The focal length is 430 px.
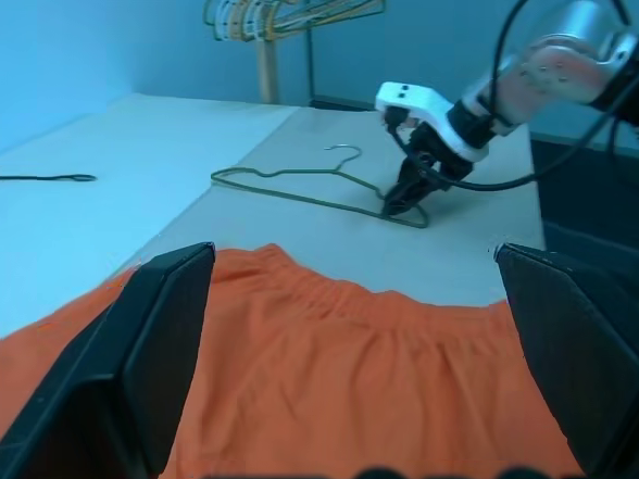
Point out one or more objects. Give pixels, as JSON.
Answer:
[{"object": "wire hanger", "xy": [322, 186]}]

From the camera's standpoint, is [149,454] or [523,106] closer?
[149,454]

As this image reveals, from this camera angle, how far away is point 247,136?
2.222 feet

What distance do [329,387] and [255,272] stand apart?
5.18 inches

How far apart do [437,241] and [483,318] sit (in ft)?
0.392

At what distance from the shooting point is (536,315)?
8.8cm

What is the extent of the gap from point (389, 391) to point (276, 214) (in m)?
0.264

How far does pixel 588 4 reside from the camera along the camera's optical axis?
1.047 ft

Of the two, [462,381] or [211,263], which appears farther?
[462,381]

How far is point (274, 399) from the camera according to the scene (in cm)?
26.0

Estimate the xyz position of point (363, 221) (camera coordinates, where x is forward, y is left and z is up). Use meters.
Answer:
(0.460, -0.046, 0.020)

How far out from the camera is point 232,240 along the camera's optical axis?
1.445 feet

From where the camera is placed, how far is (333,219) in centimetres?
46.5

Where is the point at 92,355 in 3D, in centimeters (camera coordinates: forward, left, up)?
(6.2, 3.4, -1.7)

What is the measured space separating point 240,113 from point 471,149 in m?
0.483

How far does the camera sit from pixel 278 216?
18.69 inches

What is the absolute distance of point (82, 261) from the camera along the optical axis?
0.420 meters
